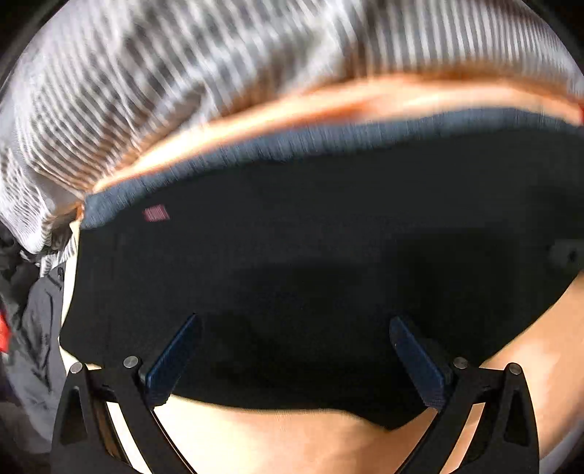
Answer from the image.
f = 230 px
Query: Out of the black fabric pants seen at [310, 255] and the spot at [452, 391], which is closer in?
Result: The spot at [452, 391] is closer to the camera.
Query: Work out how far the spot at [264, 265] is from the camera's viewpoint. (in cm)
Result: Depth: 14.1 cm.
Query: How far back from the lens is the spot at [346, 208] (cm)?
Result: 14.6 cm, roughly.
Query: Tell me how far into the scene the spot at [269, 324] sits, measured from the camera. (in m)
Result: That's 0.127 m.
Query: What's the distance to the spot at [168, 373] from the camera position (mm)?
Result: Roughly 71 mm from the viewpoint.
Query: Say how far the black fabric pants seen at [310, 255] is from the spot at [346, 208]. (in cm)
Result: Looks like 4.0 cm.
